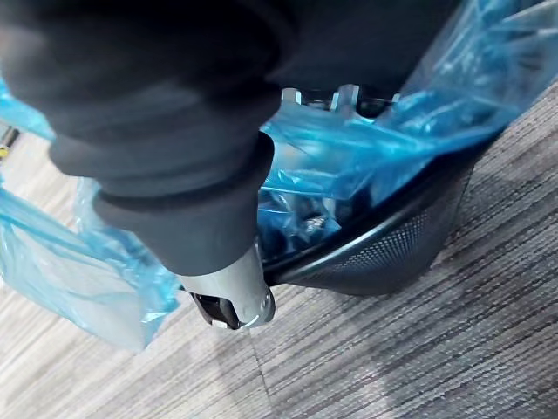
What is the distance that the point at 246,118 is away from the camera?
5.7cm

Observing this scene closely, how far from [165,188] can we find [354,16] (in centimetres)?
6.1

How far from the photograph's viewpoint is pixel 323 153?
130mm

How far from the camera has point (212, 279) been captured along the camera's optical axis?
9.6 cm

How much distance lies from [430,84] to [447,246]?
22.4 centimetres

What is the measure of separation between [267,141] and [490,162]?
33.3cm

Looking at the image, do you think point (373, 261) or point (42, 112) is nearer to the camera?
point (42, 112)

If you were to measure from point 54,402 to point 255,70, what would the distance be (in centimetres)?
88.8

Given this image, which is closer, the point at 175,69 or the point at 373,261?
the point at 175,69

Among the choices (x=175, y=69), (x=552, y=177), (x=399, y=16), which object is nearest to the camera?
(x=175, y=69)

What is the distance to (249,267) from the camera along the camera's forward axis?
0.10 metres

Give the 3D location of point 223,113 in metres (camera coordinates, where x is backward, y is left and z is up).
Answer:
(-0.054, 0.010, 0.022)

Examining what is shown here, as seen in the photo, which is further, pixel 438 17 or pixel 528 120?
pixel 528 120

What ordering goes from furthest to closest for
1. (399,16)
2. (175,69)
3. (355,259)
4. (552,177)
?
(552,177) → (355,259) → (399,16) → (175,69)

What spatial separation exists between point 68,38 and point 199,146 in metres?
0.03

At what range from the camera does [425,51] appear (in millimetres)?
79

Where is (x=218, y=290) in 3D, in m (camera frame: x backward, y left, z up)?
(-0.101, 0.020, -0.027)

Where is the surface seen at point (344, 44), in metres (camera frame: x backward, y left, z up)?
(-0.068, -0.019, 0.045)

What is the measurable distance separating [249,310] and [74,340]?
2.563 ft

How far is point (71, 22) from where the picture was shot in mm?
37

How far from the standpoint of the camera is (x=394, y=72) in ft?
0.27

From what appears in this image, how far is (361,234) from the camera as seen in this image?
0.13 meters

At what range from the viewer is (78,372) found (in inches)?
23.74
